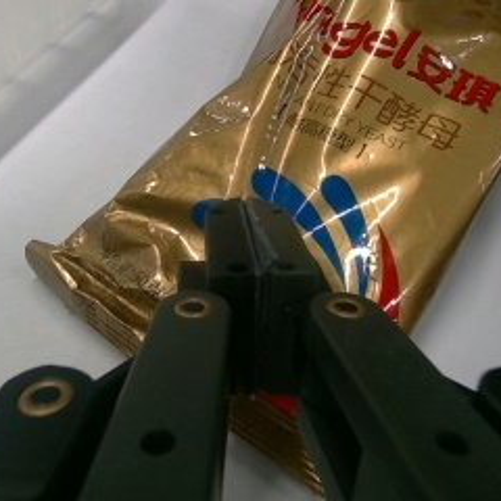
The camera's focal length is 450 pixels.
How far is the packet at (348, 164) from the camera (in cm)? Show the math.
Actual size ≈ 6.9 cm
Endpoints: (251, 61), (445, 266)
Apparent size = √((445 − 251)² + (266 − 61)²) = 282 px
Depth = focal length × actual size / apparent size = 450 × 6.9 / 282 = 11.0 cm
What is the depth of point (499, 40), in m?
0.113
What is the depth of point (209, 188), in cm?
10.7
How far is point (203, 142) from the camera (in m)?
0.110
